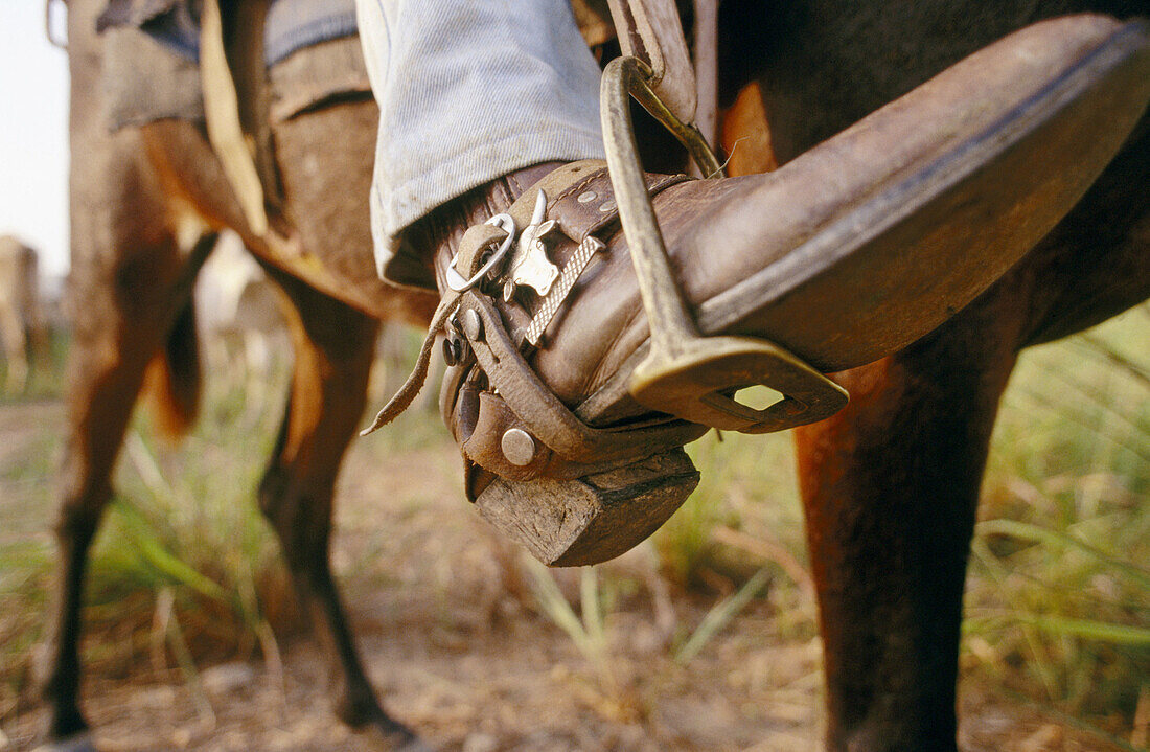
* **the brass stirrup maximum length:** 132 mm.
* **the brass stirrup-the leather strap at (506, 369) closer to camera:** The brass stirrup.
